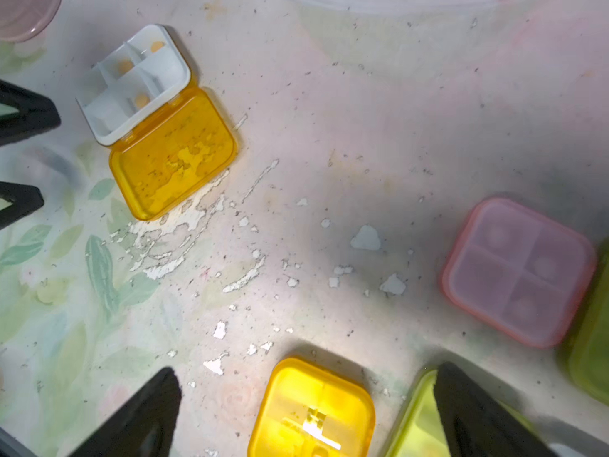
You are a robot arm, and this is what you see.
Question for the scene: gripper goes 8 centimetres ahead in its facing direction — is the closed orange pillbox at x=311, y=407 still beyond it? Yes or no?
=> No
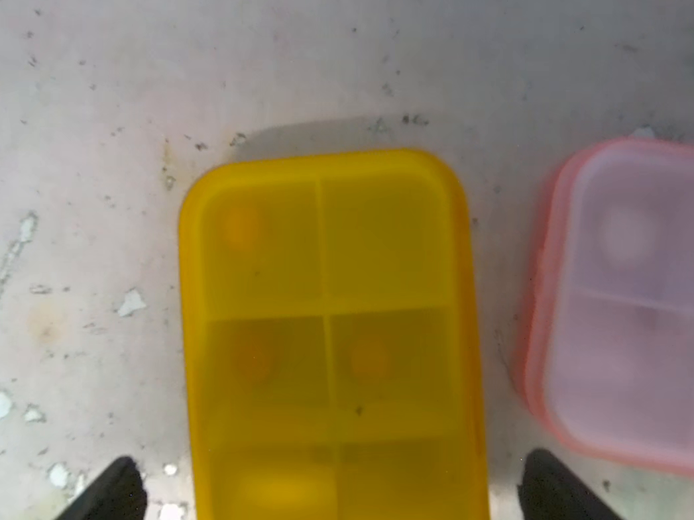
Question for the scene: gripper goes 3 centimetres ahead in its facing direction — is the shut orange pillbox at x=333, y=369 still beyond it? Yes or no?
=> No
